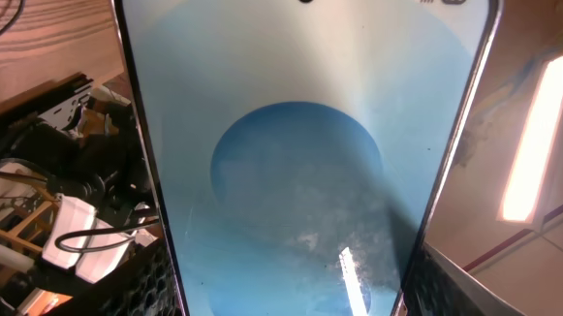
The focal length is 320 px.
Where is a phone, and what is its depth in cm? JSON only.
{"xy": [304, 68], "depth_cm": 6.5}
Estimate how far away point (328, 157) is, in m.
0.073
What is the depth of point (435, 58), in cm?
6.4
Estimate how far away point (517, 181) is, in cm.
282.3
